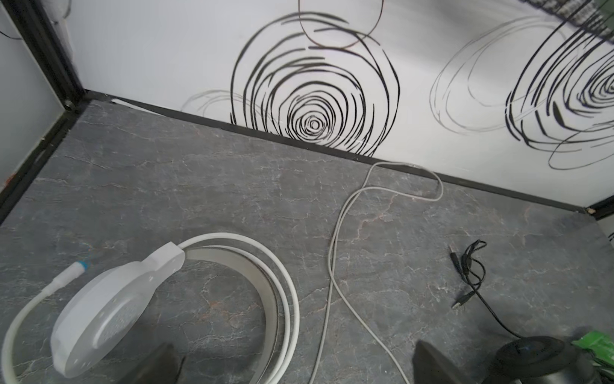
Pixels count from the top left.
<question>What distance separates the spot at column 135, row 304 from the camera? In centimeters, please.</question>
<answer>23.8 cm from the camera.</answer>
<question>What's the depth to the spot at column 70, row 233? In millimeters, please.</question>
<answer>Depth: 298 mm.</answer>
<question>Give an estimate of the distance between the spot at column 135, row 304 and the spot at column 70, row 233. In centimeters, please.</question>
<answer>They're about 14.8 cm apart.</answer>
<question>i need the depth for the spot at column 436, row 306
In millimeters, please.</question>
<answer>About 387 mm from the camera.</answer>
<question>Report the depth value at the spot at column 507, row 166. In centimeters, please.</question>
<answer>58.1 cm.</answer>
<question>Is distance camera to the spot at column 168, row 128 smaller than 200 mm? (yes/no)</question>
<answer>No.</answer>
